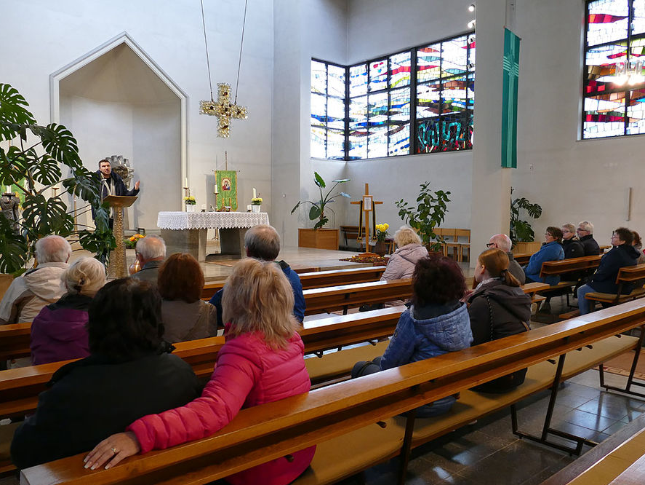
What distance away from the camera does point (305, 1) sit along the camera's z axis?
12.7 metres

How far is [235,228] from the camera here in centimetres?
923

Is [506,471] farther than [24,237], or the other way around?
[24,237]

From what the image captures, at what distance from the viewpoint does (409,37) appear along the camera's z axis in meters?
12.5

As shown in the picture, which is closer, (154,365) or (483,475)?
(154,365)

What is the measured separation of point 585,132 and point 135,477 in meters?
10.3

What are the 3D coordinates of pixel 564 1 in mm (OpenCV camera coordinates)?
(4486, -4466, 9828)

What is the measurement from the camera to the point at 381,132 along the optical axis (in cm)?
1334

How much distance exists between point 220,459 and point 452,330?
1164 millimetres

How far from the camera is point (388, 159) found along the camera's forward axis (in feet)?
42.7

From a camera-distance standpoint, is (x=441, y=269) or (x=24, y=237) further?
(x=24, y=237)

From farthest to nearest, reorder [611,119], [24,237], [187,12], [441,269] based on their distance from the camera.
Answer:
[187,12], [611,119], [24,237], [441,269]

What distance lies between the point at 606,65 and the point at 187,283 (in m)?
9.73

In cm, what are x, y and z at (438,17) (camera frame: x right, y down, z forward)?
(263, -509, 1198)

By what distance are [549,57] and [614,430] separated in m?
8.88

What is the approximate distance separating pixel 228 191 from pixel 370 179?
12.1 feet

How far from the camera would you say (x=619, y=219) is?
9.20m

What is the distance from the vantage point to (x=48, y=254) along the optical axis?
291cm

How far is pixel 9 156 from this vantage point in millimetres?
3945

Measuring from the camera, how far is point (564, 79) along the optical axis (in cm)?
984

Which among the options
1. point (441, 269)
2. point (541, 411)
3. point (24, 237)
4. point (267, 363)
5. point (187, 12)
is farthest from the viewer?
point (187, 12)

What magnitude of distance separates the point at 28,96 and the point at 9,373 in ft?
31.7

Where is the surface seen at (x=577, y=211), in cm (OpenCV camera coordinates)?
(470, -57, 978)
